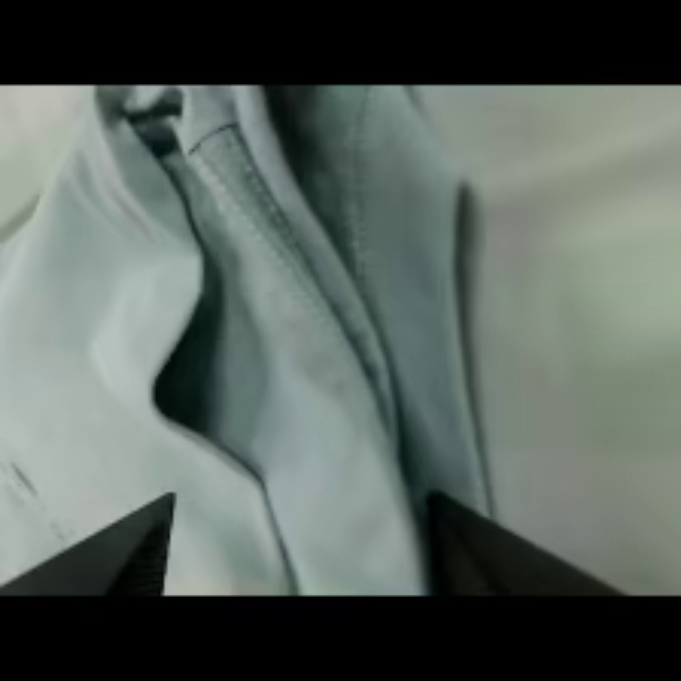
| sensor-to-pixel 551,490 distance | 0.157 m |
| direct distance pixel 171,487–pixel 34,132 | 0.147 m |
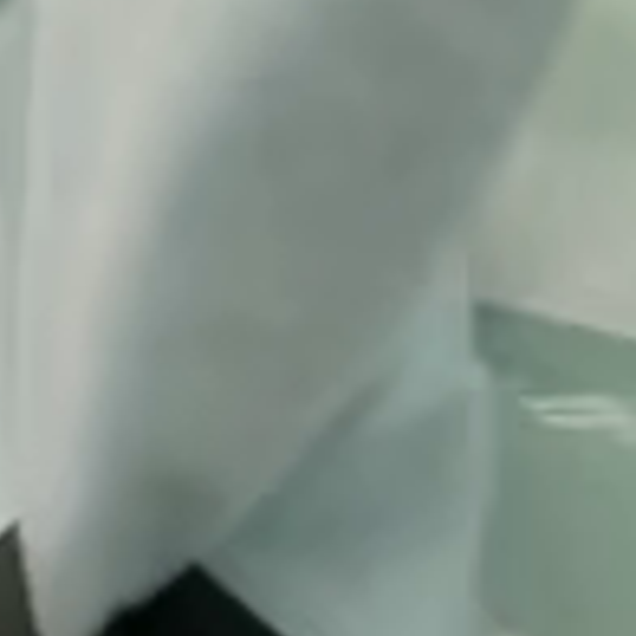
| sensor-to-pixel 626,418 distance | 0.344 m |
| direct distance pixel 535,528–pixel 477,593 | 0.021 m |
